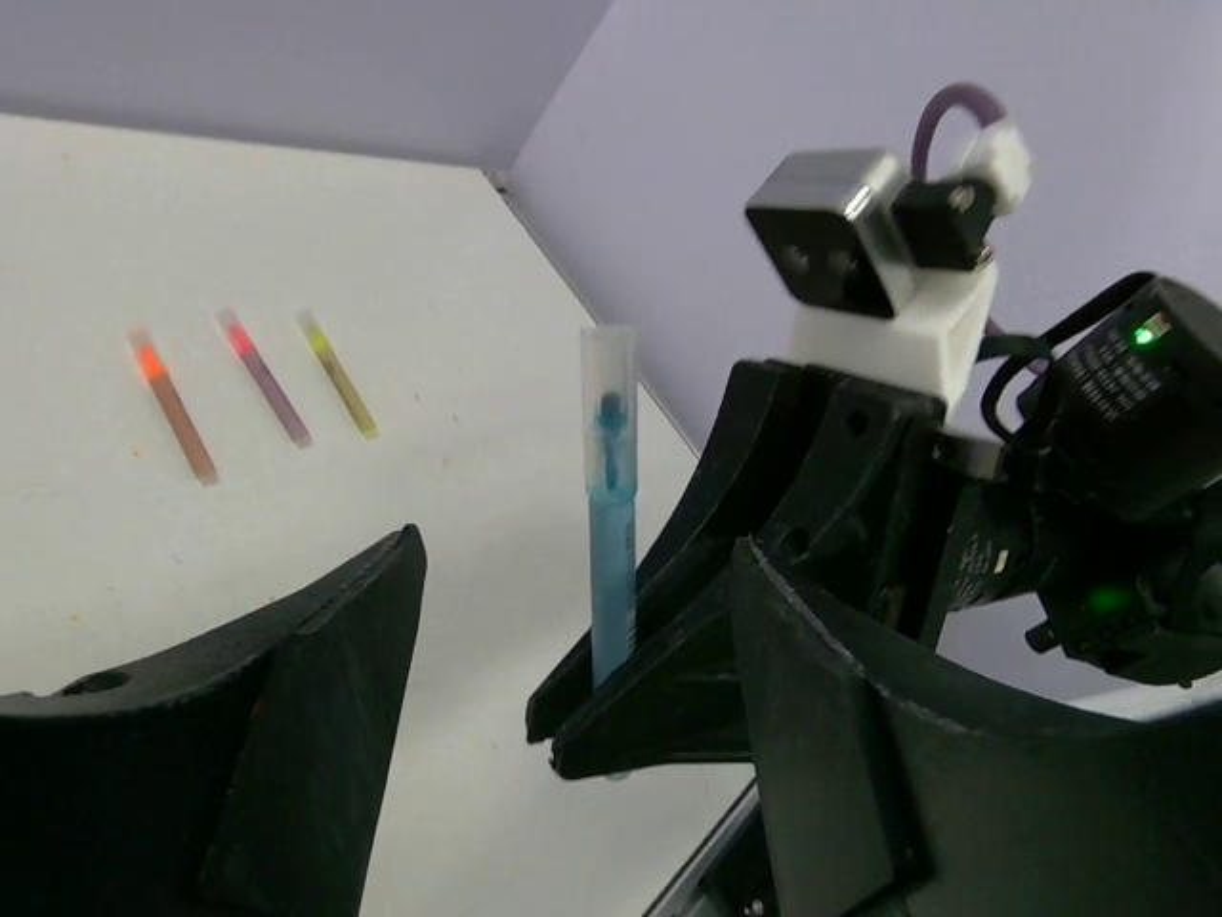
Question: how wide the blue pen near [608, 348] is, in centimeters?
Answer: 1.1 cm.

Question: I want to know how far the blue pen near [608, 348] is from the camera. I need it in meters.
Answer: 0.161 m.

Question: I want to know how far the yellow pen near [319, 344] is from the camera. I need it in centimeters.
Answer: 57.9 cm.

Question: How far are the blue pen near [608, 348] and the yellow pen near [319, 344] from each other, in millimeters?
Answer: 479 mm.

